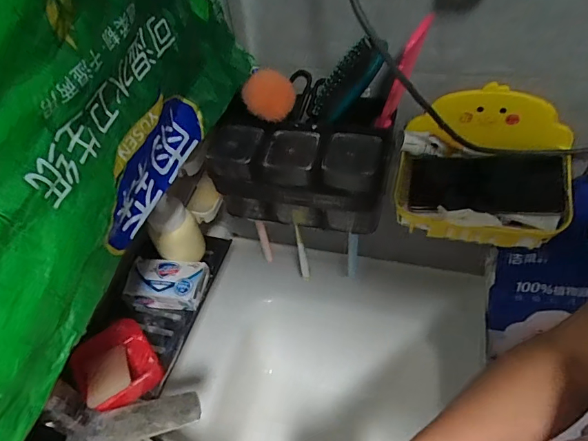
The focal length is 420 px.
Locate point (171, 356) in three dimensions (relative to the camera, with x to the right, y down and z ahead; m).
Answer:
(-0.150, 0.167, 0.509)

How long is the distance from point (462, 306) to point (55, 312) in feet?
1.967

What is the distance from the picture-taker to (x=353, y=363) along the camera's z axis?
0.724 meters

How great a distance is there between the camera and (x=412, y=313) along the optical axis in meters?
0.699

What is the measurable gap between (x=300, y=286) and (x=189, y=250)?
0.799 feet

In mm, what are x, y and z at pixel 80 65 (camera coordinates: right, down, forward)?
(-137, -99, 266)

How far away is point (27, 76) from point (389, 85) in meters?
0.414

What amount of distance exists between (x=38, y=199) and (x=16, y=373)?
0.101 meters

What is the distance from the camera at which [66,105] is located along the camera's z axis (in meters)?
0.261

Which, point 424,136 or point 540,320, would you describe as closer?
point 424,136

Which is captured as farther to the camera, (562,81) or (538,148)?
(538,148)

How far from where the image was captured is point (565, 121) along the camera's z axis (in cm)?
48.9

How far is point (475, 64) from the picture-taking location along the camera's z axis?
1.583 ft

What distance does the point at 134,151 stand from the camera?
32.2cm

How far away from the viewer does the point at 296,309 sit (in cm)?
73.7

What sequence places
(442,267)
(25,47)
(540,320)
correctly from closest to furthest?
1. (25,47)
2. (540,320)
3. (442,267)

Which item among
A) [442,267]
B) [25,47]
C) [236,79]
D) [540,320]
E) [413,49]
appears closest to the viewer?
[25,47]

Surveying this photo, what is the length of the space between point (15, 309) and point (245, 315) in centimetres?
52.4

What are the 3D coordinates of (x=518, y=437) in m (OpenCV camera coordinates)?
(0.204, 0.198, 0.386)

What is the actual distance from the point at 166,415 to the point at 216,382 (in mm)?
212

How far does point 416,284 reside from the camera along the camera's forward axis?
28.39 inches

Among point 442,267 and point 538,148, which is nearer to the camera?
point 538,148

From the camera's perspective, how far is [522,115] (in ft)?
1.644
